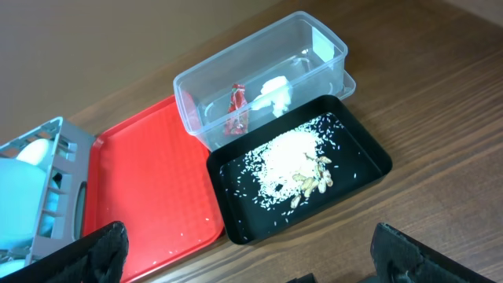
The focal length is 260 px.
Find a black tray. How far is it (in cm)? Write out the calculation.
Pixel: (360, 165)
Edges: (219, 204), (366, 131)
Span in the image = √((366 - 219)² + (204 - 131)²) = 164 px
Real span ≈ 27.0 cm
Depth = focal length × real span / span in the image = 260 × 27.0 / 164 = 42.8 cm
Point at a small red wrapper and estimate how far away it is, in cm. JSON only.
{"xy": [236, 124], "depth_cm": 45.8}
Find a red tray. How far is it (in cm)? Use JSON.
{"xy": [149, 192], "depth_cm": 52.6}
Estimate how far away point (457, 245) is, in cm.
31.7
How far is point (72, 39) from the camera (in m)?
0.663
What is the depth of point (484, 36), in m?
0.468
